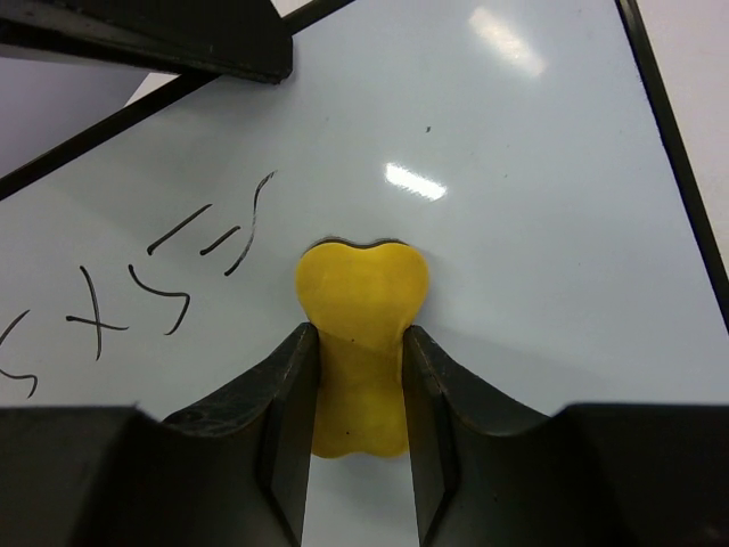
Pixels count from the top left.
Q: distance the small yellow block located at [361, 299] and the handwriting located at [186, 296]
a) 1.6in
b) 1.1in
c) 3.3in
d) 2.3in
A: d)
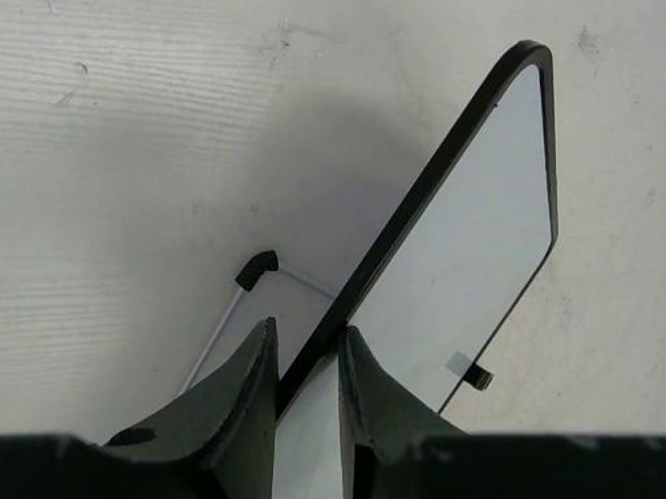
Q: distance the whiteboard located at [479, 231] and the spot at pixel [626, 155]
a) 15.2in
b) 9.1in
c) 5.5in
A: b)
